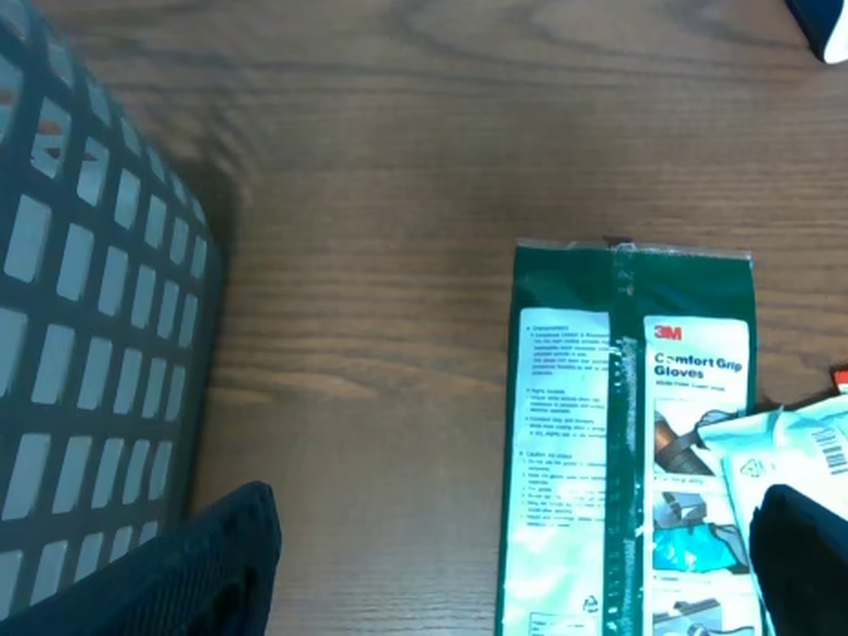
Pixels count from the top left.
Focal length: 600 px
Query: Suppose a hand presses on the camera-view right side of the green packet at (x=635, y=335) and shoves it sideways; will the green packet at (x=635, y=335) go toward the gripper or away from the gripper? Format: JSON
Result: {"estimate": "toward the gripper"}
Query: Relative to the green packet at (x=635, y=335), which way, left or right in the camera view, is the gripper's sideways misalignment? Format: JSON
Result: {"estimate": "left"}
